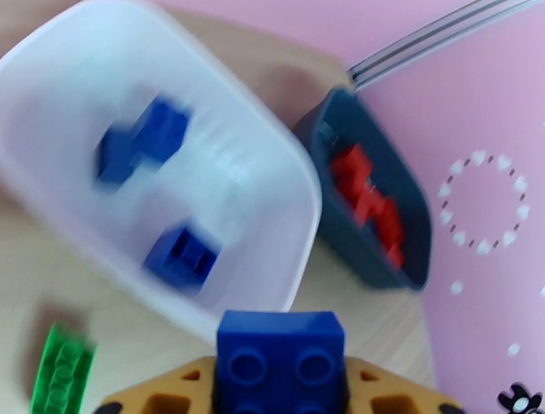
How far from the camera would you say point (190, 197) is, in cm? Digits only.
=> 27.0
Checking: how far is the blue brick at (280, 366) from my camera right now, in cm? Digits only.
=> 7.1
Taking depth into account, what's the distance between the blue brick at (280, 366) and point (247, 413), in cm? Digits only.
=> 1.6
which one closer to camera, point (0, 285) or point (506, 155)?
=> point (0, 285)
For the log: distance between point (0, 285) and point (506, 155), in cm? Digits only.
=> 63.7
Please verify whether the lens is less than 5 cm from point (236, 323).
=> no
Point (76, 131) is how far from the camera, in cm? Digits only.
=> 21.2
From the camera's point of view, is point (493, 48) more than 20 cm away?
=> yes
